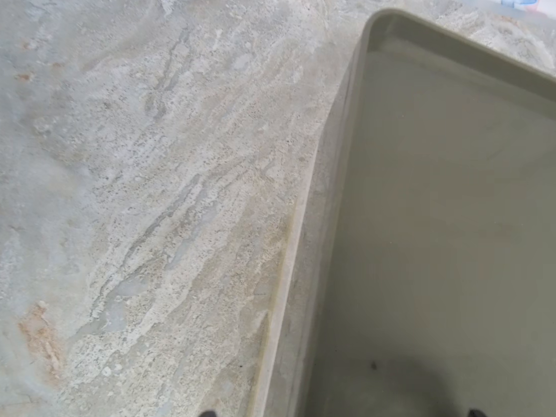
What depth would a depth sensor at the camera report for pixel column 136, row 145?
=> 31.7 centimetres
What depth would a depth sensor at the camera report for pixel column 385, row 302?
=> 9.9 centimetres
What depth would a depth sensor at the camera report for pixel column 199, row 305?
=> 28.2 centimetres
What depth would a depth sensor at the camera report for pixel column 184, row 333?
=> 27.6 centimetres
